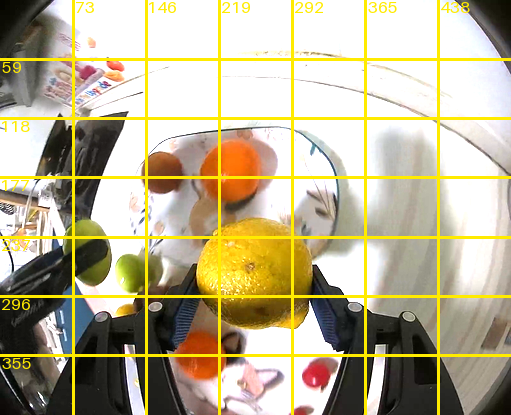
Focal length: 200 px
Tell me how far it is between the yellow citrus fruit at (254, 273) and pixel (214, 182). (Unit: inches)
4.4in
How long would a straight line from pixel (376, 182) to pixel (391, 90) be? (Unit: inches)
4.6in
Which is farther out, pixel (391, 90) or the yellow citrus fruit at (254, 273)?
pixel (391, 90)
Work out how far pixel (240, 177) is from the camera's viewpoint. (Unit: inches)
6.5in
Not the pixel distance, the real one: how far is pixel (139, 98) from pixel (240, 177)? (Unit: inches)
15.3in
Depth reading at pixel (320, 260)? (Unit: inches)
6.9in
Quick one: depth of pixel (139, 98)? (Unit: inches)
13.3in
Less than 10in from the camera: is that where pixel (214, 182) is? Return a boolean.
true
